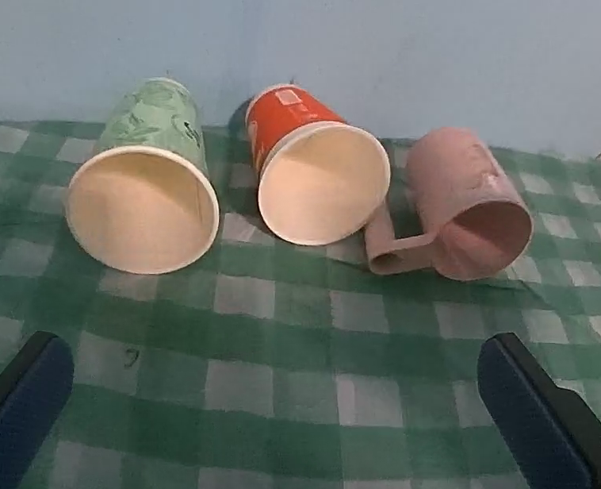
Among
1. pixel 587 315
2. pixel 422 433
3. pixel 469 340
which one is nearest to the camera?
pixel 422 433

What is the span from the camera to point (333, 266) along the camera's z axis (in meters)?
0.32

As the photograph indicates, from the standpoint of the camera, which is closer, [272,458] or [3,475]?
[3,475]

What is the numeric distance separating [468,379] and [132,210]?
9.02 inches

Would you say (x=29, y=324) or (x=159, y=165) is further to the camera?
(x=159, y=165)

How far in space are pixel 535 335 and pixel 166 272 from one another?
0.804 ft

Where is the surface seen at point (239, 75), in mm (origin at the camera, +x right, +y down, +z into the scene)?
(-49, -134, 371)

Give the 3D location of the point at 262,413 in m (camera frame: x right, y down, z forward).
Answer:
(-0.018, 0.085, 0.235)

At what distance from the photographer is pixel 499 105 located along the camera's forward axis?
1.389 ft

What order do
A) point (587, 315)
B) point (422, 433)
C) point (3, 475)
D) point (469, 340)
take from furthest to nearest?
point (587, 315)
point (469, 340)
point (422, 433)
point (3, 475)

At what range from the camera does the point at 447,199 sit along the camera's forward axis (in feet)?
0.99

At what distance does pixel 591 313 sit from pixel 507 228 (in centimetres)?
10.4

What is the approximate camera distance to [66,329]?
0.24 meters

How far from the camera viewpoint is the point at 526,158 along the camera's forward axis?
46.2 centimetres

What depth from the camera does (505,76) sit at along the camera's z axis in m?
0.40

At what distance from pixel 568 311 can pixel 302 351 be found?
0.21 metres

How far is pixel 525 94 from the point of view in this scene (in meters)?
0.42

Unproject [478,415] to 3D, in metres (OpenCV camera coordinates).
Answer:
(0.102, 0.099, 0.254)

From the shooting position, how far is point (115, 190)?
0.28 metres

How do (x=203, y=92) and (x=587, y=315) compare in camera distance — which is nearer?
(x=587, y=315)

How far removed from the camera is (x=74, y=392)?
21.7 centimetres

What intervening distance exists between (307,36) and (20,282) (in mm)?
271

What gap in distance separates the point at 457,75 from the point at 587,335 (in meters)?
0.24
